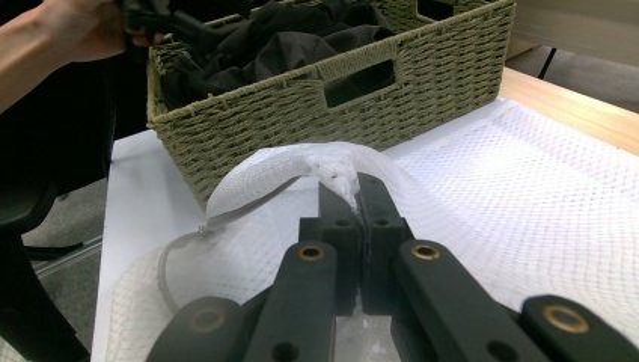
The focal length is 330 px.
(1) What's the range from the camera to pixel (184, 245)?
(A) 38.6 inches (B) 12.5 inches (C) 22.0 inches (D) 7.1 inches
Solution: B
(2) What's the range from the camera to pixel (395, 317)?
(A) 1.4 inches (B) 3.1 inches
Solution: B
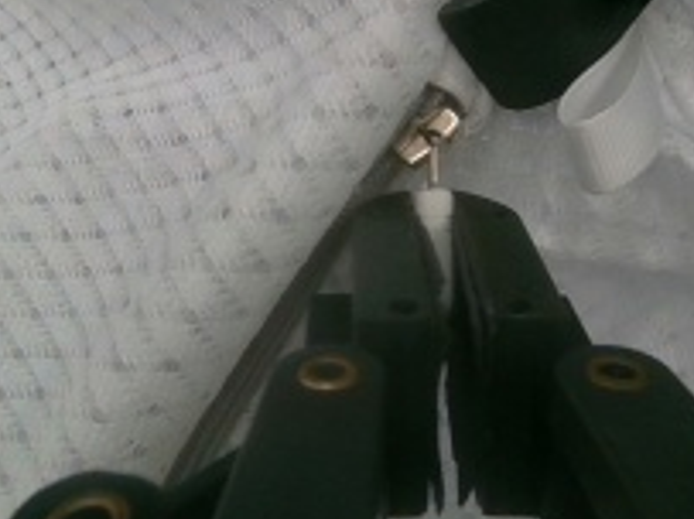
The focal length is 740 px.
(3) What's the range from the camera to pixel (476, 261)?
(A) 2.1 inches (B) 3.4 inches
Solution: B
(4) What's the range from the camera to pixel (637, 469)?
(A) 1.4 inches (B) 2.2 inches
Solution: B
